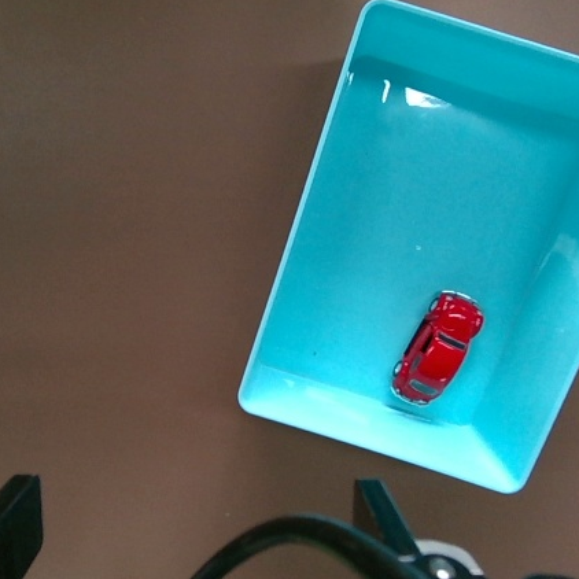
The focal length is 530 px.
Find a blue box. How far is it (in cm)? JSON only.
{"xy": [306, 244], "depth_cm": 49.4}
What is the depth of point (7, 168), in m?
0.492
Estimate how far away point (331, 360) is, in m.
0.513
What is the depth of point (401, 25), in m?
0.382
